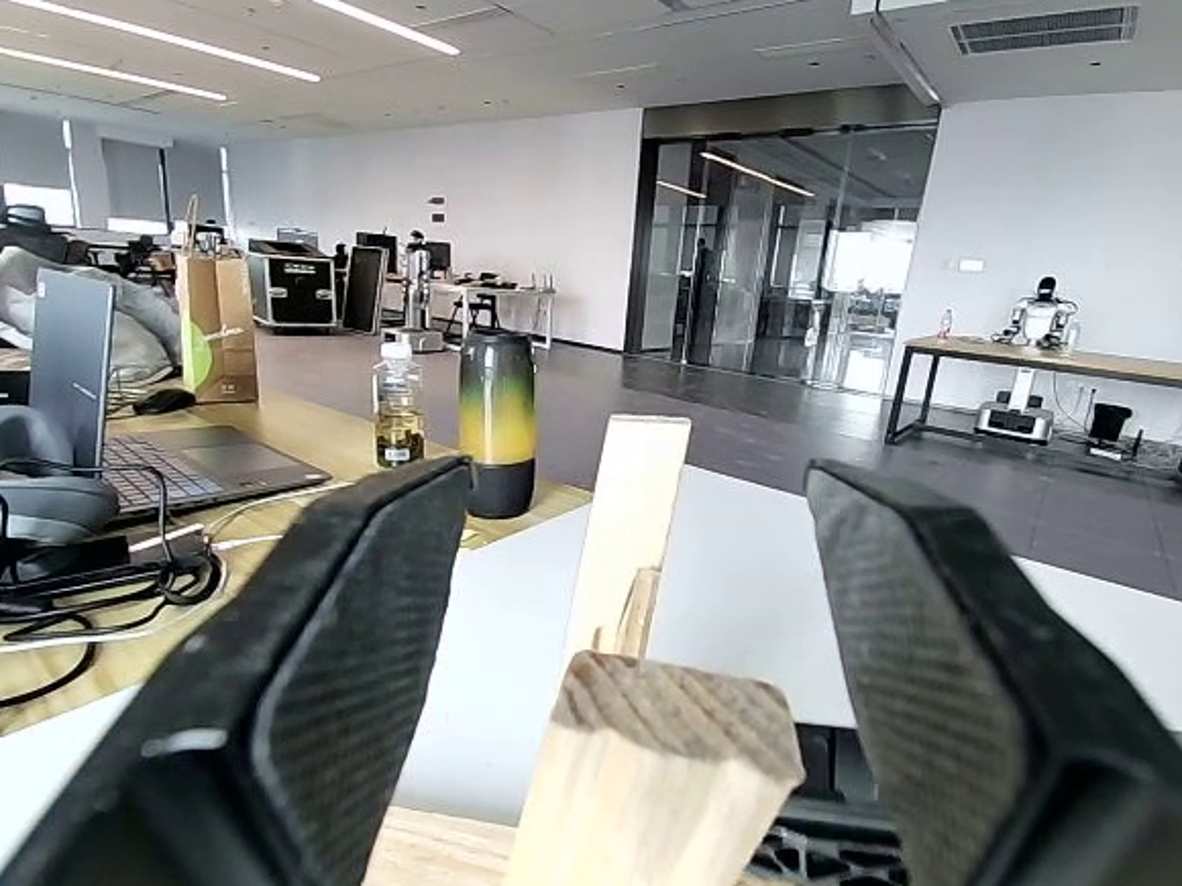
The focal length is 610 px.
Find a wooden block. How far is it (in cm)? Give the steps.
Pixel: (669, 766)
Edges: (534, 780), (756, 843)
Apparent size = √((756 - 534)² + (843 - 780)²) = 231 px
Actual size ≈ 3.5 cm
Depth = focal length · actual size / apparent size = 610 · 3.5 / 231 = 9.2 cm
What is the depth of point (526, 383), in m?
0.711
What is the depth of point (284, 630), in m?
0.057
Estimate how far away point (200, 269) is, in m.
1.093
